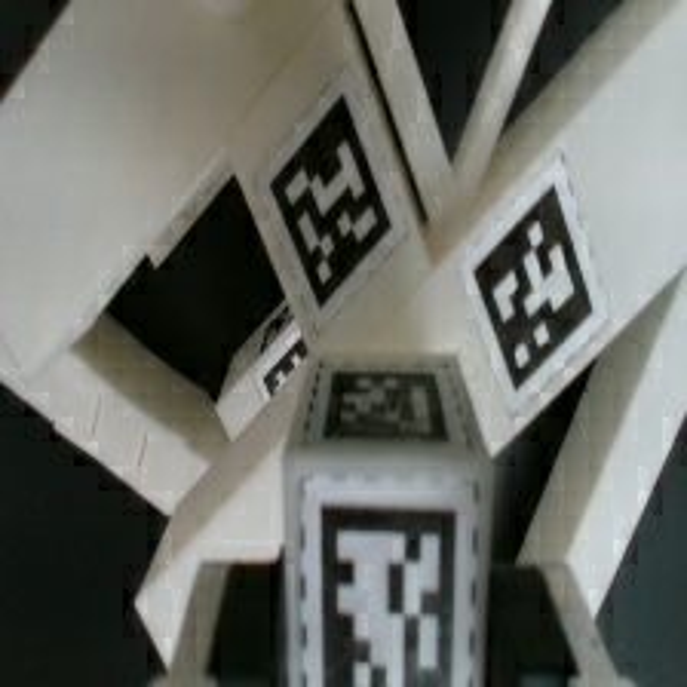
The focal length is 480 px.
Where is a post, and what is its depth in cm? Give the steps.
Location: (384, 507)
Endpoints: (286, 524), (489, 524)
Size in pixels = 489 − 286 = 203 px
Actual size ≈ 3.0 cm
Distance from the camera = focal length × actual size / size in pixels = 480 × 3.0 / 203 = 7.1 cm
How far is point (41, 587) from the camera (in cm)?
24.6
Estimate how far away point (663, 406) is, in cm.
18.6
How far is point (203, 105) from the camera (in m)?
0.105
